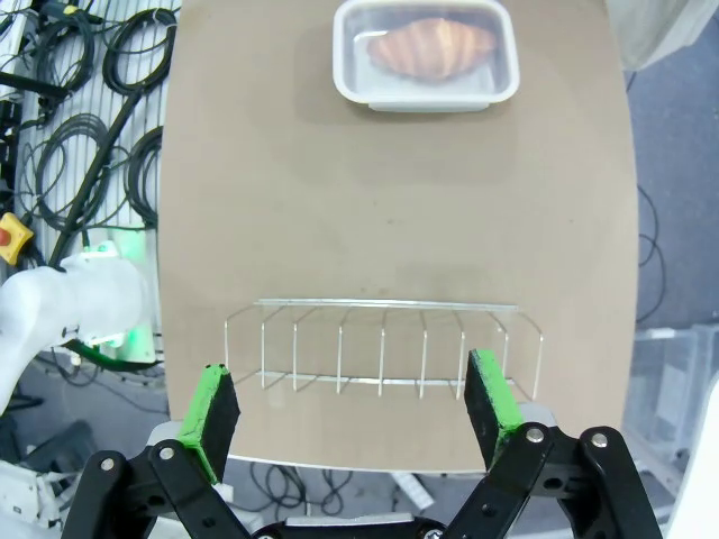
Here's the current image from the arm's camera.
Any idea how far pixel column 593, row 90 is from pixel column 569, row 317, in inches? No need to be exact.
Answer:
approx 11 inches
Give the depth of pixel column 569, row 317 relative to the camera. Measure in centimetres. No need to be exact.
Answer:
Its depth is about 43 centimetres.
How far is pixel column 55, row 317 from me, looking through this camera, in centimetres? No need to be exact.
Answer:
Pixel column 55, row 317 sits about 44 centimetres away.
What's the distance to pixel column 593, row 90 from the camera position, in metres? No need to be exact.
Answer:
It's about 0.41 metres away.
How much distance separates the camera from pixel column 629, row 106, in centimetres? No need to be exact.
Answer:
About 122 centimetres.
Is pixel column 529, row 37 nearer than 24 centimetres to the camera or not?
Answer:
No
